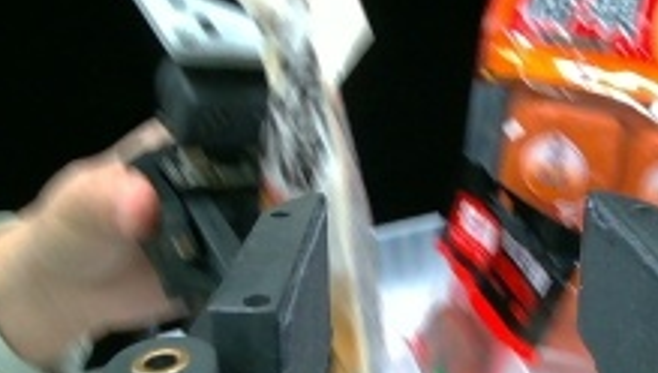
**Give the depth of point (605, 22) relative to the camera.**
0.342 m.

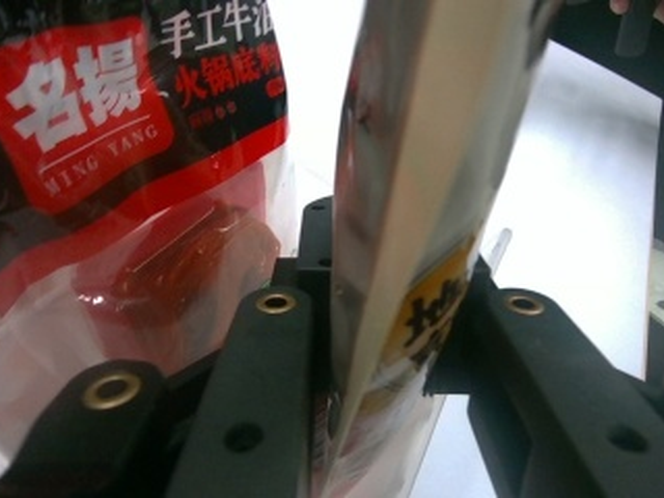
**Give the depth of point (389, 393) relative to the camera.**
0.076 m.

